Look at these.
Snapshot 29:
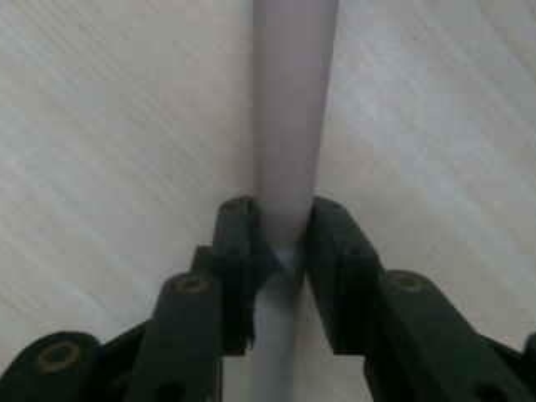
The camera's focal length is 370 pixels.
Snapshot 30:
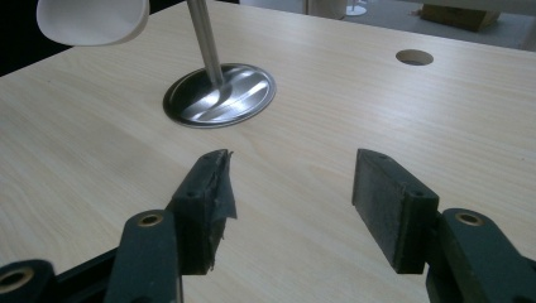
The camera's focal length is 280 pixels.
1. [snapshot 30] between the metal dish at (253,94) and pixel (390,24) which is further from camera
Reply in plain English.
Of the metal dish at (253,94) and pixel (390,24), the more remote from the camera is pixel (390,24).
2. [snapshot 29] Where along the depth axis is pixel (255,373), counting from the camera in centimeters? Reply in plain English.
Along the camera's viewing axis, pixel (255,373) is 10.5 centimetres out.
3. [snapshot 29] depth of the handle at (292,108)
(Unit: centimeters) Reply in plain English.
The handle at (292,108) has a depth from the camera of 7.7 centimetres.
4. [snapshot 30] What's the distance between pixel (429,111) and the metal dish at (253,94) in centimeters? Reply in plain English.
Pixel (429,111) and the metal dish at (253,94) are 20.2 centimetres apart.
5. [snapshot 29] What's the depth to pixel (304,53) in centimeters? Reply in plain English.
Relative to the camera, pixel (304,53) sits at a depth of 7.3 centimetres.
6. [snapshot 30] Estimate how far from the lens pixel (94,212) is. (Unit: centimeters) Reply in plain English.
Pixel (94,212) sits 25.0 centimetres from the camera.
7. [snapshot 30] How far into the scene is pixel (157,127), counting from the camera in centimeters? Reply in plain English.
By my estimate, pixel (157,127) is 32.7 centimetres from the camera.
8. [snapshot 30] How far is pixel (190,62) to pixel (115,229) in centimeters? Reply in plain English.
Pixel (190,62) and pixel (115,229) are 28.6 centimetres apart.
